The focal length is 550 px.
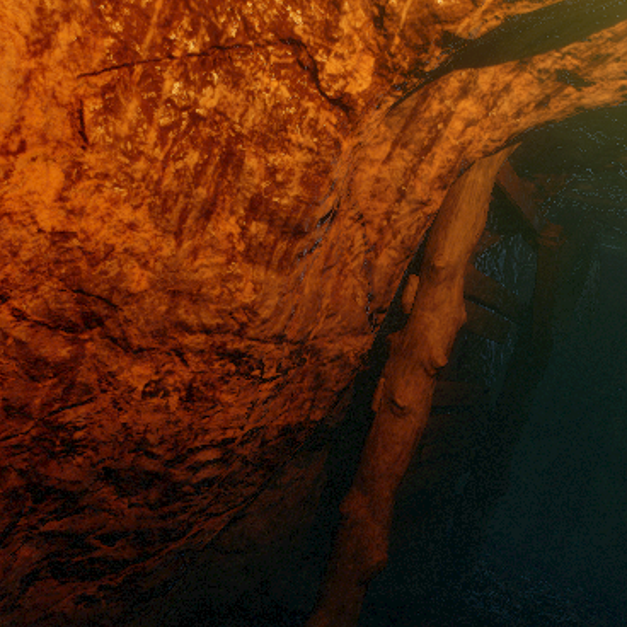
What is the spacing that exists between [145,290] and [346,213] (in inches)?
51.1

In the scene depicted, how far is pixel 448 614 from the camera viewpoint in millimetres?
5419

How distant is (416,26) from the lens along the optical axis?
2.33m

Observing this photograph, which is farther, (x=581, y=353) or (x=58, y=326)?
(x=581, y=353)

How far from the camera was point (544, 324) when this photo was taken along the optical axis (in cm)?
557

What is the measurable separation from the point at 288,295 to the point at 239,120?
96 centimetres

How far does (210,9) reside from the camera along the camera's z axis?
7.25 feet

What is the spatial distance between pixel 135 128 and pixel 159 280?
0.67m

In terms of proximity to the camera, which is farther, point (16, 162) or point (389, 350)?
point (389, 350)

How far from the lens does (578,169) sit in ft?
15.6

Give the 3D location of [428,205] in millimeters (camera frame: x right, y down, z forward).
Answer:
(725, -678, 3391)

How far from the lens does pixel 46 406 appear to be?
241cm

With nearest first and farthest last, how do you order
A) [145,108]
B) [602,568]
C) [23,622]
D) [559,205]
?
[145,108] → [23,622] → [559,205] → [602,568]

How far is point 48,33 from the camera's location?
1.85 metres

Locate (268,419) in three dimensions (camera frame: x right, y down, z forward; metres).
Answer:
(-0.27, 0.66, 3.40)

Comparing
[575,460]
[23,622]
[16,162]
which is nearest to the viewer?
[16,162]

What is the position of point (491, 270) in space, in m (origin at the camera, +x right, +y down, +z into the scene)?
(2.19, -0.53, 6.59)

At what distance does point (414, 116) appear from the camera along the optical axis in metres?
3.15

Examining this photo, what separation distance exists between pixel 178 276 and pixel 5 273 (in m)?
0.76

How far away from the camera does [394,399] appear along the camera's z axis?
11.3 ft

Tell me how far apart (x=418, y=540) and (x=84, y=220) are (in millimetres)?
4808

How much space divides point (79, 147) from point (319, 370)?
201cm

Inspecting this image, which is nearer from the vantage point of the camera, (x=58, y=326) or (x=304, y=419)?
(x=58, y=326)
